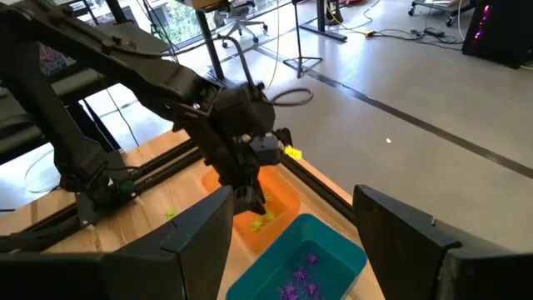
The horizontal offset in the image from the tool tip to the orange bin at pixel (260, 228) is 3.3 centimetres left.
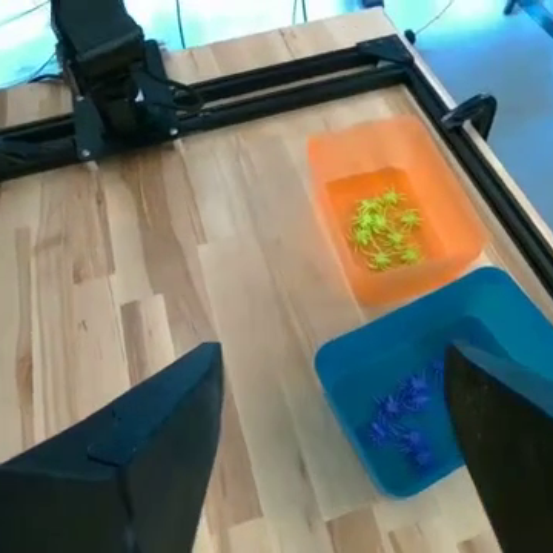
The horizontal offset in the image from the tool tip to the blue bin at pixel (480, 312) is 16.3 centimetres right.
